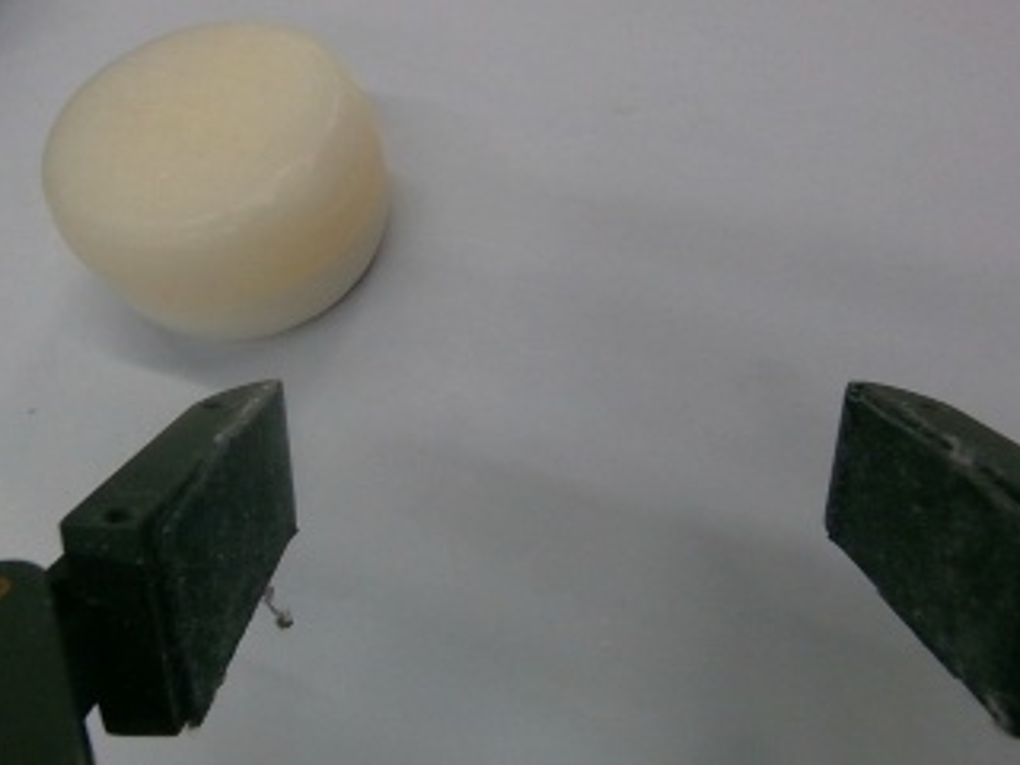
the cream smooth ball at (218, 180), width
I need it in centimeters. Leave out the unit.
6.3
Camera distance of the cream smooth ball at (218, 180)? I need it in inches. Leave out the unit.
5.0
